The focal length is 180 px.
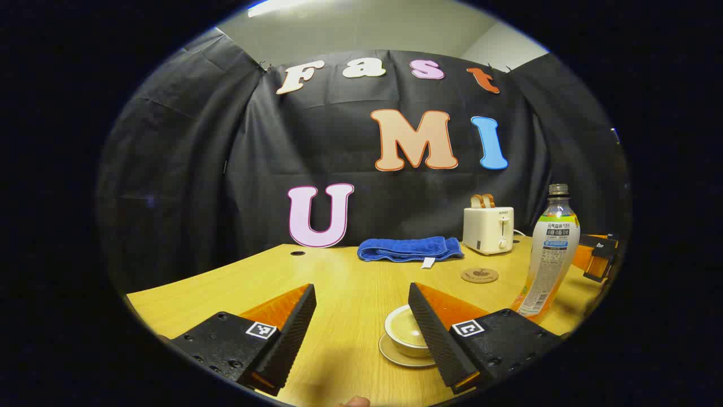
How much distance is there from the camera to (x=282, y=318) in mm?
82

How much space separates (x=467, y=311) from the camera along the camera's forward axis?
82 mm

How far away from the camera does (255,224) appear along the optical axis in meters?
0.731

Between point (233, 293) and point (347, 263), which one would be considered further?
point (347, 263)

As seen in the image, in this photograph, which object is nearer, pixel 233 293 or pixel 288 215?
pixel 233 293

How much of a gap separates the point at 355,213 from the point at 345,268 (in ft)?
1.070

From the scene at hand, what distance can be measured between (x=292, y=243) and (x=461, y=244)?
2.391 feet

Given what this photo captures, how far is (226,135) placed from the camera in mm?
629

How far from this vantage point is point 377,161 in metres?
0.728

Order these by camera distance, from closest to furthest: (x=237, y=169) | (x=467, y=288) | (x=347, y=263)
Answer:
(x=467, y=288) → (x=347, y=263) → (x=237, y=169)

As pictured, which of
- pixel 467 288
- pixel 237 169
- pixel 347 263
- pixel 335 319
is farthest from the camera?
pixel 237 169

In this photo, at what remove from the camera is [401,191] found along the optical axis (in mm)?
721

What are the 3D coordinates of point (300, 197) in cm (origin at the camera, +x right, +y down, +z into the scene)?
(-26.2, -4.7, 76.7)

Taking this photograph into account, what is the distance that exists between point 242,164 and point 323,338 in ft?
2.784

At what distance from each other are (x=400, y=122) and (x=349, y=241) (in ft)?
2.039

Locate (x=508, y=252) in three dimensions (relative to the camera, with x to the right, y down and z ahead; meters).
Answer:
(0.473, 0.167, 0.415)

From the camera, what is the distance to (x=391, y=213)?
72.9cm

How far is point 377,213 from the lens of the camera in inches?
28.94

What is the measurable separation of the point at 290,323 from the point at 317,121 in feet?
2.933

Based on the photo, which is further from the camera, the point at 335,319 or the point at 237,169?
the point at 237,169

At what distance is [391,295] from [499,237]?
0.378 metres

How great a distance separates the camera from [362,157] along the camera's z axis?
74.0cm

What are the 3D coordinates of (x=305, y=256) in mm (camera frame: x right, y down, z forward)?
(-183, 189, 563)
